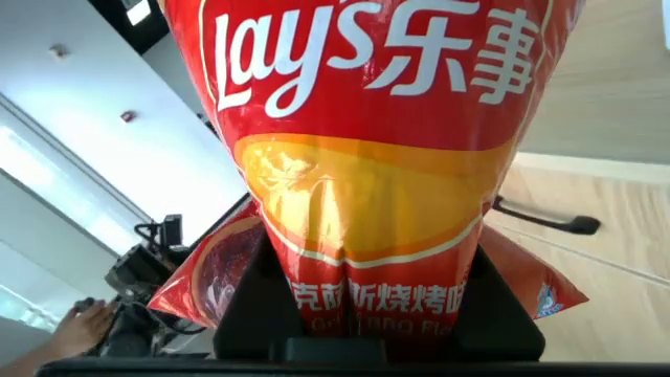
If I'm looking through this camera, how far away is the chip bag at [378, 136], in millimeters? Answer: 57 mm or so.
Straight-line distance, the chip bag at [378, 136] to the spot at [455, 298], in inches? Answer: My estimate is 1.4 in.
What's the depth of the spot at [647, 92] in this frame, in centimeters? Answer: Estimated at 26.8 cm.
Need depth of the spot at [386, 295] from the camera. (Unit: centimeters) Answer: Roughly 6.5 cm.
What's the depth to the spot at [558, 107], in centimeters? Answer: That's 32.2 cm.
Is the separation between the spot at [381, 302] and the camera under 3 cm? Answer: no
